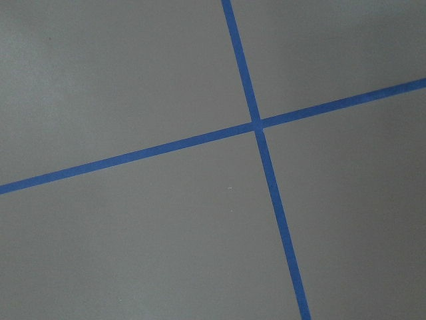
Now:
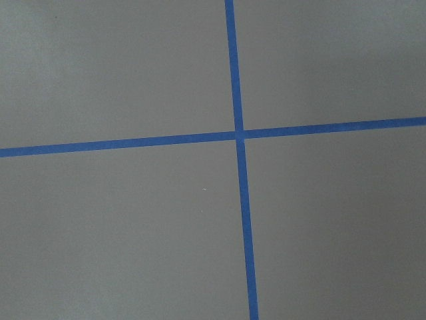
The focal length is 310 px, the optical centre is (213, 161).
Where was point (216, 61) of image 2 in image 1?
[220, 53]
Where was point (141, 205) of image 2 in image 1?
[168, 214]
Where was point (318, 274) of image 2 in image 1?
[366, 257]
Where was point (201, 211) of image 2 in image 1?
[230, 211]
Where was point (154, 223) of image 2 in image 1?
[184, 231]
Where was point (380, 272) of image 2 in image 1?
out of view
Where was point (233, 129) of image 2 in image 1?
[249, 120]
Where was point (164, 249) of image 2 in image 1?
[199, 257]
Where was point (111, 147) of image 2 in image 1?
[127, 160]
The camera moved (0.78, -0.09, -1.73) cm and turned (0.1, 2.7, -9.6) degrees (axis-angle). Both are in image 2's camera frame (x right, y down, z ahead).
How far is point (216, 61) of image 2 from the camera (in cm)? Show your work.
Same point in image 1: (220, 53)
Lens distortion: small
Without the rotation = (220, 53) rotated by (-0.1, -2.7, 9.6) degrees = (223, 55)
Disparity in x = 223 − 216 = 7 px, too small to triangulate
Depth by eye ≈ 36.2 cm
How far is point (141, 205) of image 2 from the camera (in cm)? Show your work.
Same point in image 1: (168, 214)
Lens distortion: small
Without the rotation = (168, 214) rotated by (-0.1, -2.7, 9.6) degrees = (145, 205)
Disparity in x = 145 − 141 = 4 px, too small to triangulate
Depth by eye ≈ 35.7 cm
